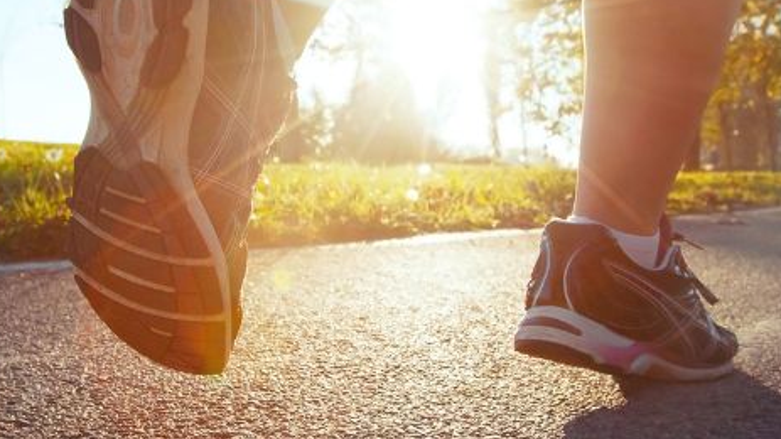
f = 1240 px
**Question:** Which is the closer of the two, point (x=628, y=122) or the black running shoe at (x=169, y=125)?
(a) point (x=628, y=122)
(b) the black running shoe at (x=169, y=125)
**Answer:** b

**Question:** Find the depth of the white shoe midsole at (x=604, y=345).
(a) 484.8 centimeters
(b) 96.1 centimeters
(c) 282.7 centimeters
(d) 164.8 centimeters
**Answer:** b

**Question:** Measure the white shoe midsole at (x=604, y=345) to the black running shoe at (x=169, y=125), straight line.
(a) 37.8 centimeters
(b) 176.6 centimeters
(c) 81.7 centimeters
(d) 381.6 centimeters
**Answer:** a

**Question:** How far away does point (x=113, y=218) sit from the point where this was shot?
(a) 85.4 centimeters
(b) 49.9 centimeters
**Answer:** a

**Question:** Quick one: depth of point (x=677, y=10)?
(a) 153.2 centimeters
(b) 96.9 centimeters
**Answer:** b

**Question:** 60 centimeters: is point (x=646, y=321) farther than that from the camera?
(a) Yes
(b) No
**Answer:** a

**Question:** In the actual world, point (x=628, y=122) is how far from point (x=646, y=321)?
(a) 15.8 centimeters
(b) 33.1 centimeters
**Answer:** a

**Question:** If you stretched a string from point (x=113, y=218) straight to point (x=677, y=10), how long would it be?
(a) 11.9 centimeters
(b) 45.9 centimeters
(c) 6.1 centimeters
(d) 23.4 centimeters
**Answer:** b

